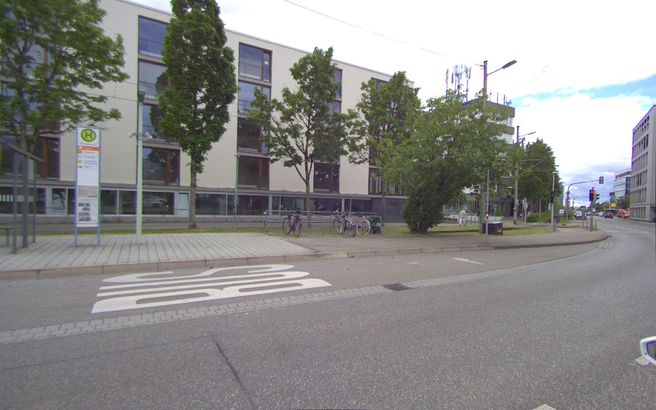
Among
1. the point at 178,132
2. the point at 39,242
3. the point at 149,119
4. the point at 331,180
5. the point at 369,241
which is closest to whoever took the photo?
the point at 39,242

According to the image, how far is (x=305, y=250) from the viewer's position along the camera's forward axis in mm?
9241

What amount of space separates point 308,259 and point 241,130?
21456 mm

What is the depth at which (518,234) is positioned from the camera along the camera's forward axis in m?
17.5

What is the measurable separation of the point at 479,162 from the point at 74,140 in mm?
14466

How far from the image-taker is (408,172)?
15805mm

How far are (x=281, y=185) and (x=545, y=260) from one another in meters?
19.9

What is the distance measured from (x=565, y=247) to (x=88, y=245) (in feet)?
56.3

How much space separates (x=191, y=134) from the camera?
17.0m

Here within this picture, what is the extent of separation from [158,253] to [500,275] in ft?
27.0

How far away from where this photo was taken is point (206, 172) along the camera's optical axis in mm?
24075

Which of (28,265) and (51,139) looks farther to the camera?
(51,139)

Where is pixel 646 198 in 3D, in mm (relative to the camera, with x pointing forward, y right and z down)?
(62600, 58752, -1658)

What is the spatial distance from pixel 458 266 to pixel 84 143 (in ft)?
34.3

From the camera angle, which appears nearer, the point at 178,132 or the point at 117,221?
the point at 178,132

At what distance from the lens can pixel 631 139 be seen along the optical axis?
77.7 meters

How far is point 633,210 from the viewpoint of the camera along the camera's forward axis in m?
74.3

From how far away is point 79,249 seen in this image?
812cm

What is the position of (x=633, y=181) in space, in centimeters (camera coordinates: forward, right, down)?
(7416, 6689, -554)

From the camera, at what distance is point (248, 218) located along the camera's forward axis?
2446 centimetres

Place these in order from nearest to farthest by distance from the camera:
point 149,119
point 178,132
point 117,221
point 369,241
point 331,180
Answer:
1. point 369,241
2. point 178,132
3. point 117,221
4. point 149,119
5. point 331,180

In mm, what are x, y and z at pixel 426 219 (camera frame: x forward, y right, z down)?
(16358, 4661, 583)

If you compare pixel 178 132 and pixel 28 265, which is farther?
pixel 178 132
